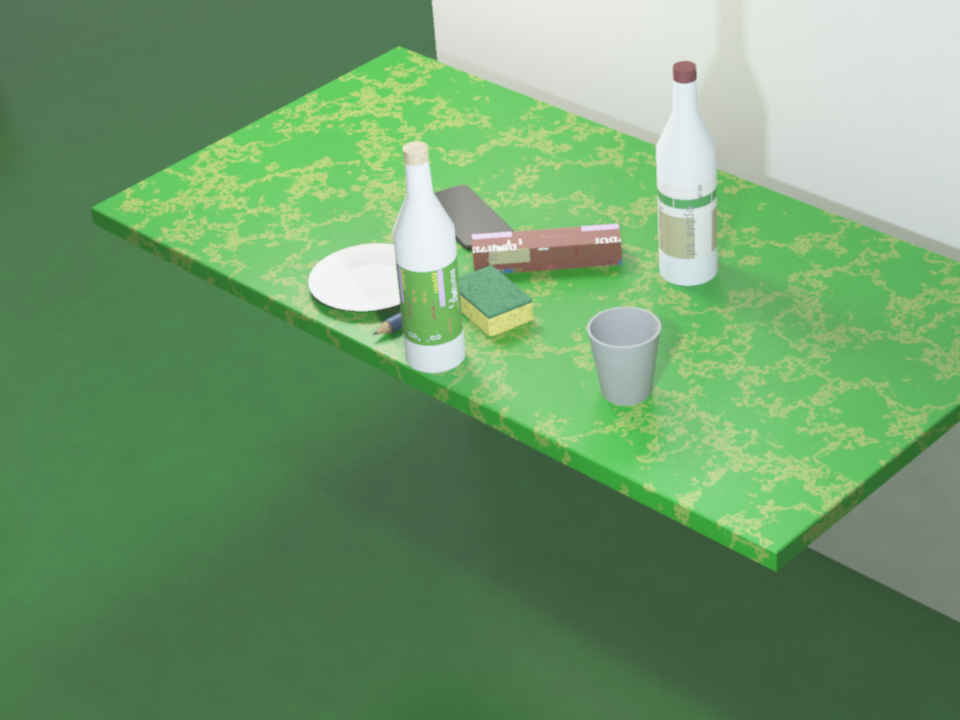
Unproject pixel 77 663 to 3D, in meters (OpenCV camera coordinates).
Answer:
(-0.619, 0.467, 3.499)

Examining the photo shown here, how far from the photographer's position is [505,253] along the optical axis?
3.01m

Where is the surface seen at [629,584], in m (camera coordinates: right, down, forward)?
(0.234, 0.351, 3.563)

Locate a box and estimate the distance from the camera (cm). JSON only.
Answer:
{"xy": [548, 249], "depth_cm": 301.2}

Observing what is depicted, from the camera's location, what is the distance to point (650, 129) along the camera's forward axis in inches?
134.59

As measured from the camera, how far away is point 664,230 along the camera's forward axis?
9.677 feet

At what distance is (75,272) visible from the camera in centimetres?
444.2

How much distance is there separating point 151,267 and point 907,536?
1691 millimetres

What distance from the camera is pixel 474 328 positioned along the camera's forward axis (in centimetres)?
292.9

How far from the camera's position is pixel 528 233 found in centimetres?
304.2

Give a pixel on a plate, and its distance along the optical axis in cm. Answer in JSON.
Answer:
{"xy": [357, 278], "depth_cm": 304.0}

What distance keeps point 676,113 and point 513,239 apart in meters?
0.30

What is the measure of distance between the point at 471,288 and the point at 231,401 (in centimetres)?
119.3

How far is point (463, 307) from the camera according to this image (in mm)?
2949

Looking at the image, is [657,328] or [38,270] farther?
[38,270]

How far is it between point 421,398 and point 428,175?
1318 mm

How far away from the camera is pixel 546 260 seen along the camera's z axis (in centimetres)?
302.2

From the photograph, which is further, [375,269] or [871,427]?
[375,269]

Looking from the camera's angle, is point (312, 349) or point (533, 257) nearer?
point (533, 257)
